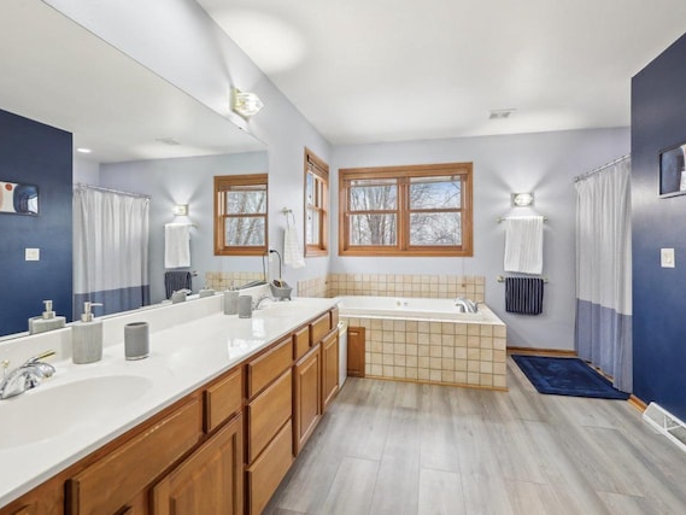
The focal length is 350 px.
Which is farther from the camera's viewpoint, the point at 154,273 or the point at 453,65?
the point at 453,65

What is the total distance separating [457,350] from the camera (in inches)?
126

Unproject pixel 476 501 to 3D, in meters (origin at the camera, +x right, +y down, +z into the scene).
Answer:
(0.65, 1.18, 1.74)

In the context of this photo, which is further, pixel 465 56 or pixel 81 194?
pixel 465 56

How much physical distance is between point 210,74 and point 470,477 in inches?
105

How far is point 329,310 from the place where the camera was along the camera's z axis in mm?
2567

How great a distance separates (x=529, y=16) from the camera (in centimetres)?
211

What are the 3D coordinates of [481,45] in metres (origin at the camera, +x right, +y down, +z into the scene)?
(0.92, -1.42, 2.39)

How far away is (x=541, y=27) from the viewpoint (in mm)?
2211

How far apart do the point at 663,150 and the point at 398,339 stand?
2400 mm

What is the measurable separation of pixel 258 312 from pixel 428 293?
2.68 meters

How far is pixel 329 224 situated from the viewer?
4.65 metres

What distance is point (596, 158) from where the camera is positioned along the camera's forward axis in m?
4.04

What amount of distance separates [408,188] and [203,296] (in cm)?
316

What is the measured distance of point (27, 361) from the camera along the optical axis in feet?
3.62

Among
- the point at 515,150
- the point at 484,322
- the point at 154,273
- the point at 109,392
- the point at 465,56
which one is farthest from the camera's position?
the point at 515,150

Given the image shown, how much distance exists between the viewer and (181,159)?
191 centimetres

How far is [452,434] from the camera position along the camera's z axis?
7.74ft

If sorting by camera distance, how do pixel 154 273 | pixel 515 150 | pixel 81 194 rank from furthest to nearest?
pixel 515 150
pixel 154 273
pixel 81 194

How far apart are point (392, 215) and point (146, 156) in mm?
3328

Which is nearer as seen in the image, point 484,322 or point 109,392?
point 109,392

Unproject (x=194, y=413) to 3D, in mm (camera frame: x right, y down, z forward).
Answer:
(-446, 467, 1056)

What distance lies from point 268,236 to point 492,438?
6.78 ft
